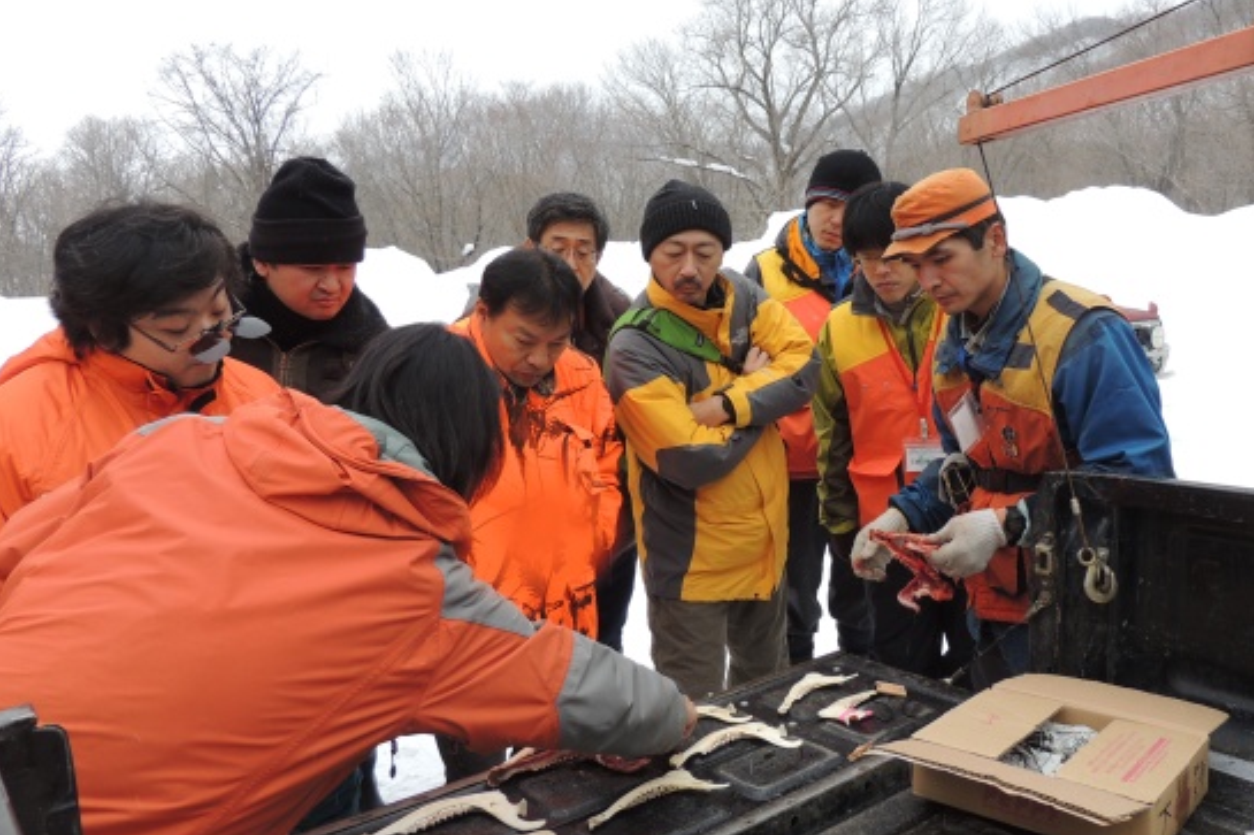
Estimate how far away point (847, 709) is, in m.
2.30
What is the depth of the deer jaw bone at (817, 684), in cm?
243.4
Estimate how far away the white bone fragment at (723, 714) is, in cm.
228.7
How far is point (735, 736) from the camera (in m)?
2.17
